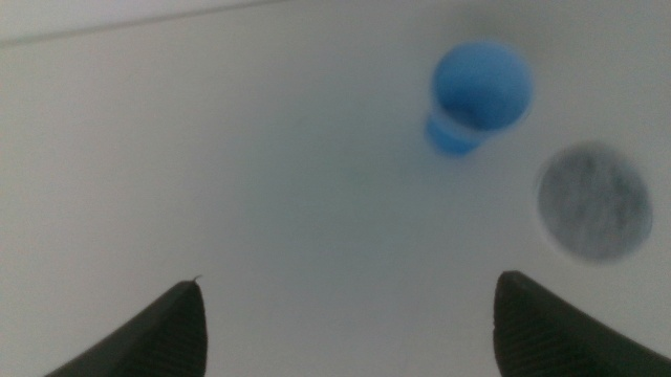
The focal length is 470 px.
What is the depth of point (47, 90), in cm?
41.6
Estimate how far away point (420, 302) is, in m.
0.36
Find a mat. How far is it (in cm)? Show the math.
Pixel: (594, 202)
Edge pixels: (566, 149), (620, 256)
Size in pixels = √((620 - 566)² + (256 - 149)²) = 120 px
Physical size ≈ 9.1 cm
Depth = focal length × physical size / size in pixels = 470 × 9.1 / 120 = 35.6 cm
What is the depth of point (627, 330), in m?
0.35
